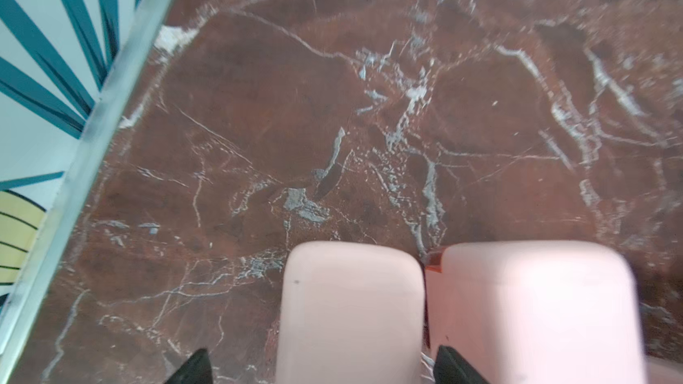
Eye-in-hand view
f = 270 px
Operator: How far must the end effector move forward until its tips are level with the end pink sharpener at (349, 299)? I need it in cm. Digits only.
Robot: 1.1
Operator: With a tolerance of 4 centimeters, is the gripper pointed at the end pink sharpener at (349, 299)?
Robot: yes
